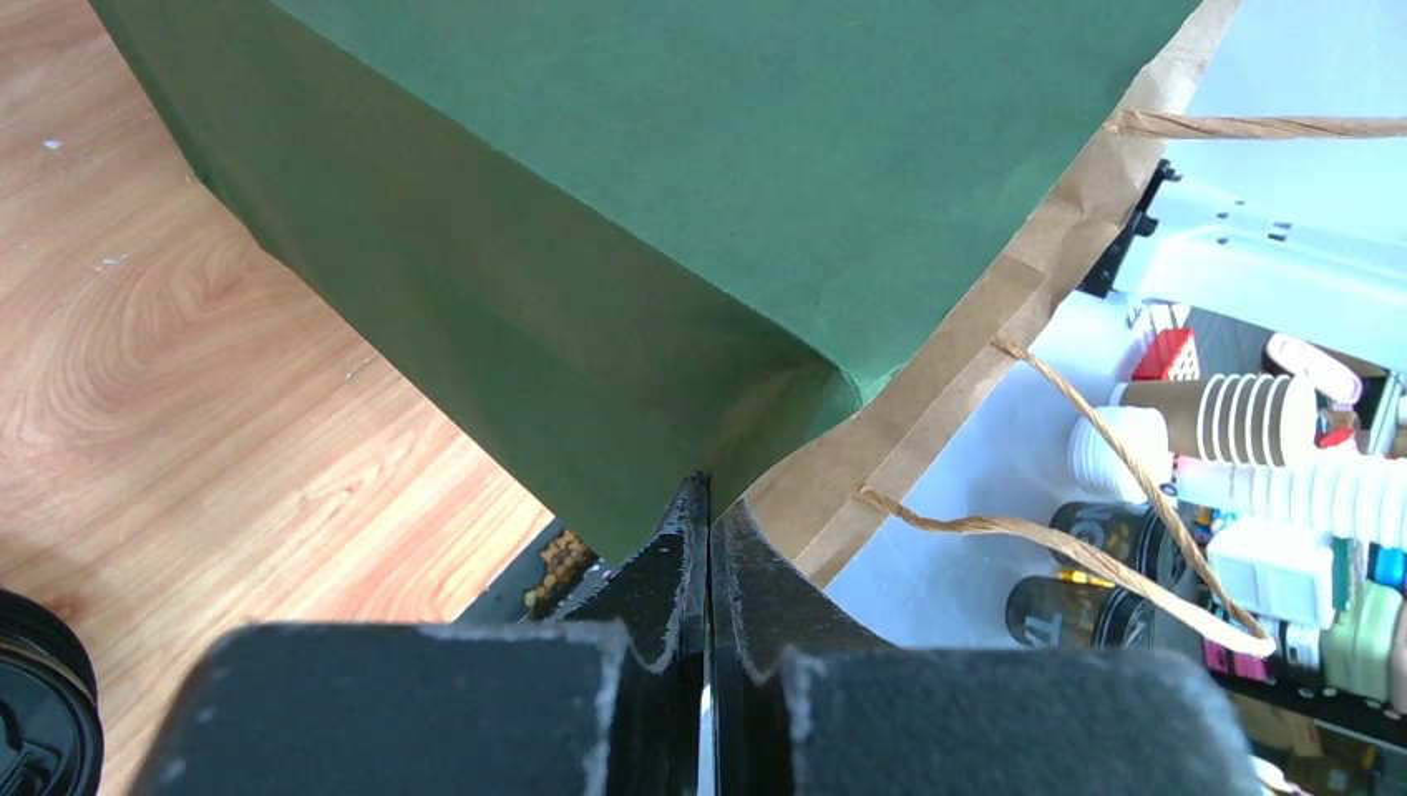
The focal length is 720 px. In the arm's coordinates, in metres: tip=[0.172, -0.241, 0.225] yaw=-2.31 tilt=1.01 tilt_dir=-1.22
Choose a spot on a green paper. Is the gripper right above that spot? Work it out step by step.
Green paper: at (647, 211)
Where the gripper would land: (418, 421)
Offset right in the image ≈ -0.028 m, after correcting for the viewing angle (in raw pixels, the point is right of the landing spot)
Offset up in the image ≈ 0.050 m
Image right, in the arm's axes = (cos(yaw), sin(yaw)) = (cos(-2.31), sin(-2.31)) = (-0.674, -0.739)
Image up, in the arm's axes = (-sin(yaw), cos(yaw)) = (0.739, -0.674)
Move = offset right · image right + offset up · image up = -0.028 · (-0.674, -0.739) + 0.050 · (0.739, -0.674) = (0.056, -0.013) m
New position = tip + move = (0.172, -0.241) + (0.056, -0.013) = (0.228, -0.254) m
Distance to move = √(0.056² + (-0.013)²) = 0.057 m
Lined up (within 0.02 m)? 0.057 ≥ 0.02, so no
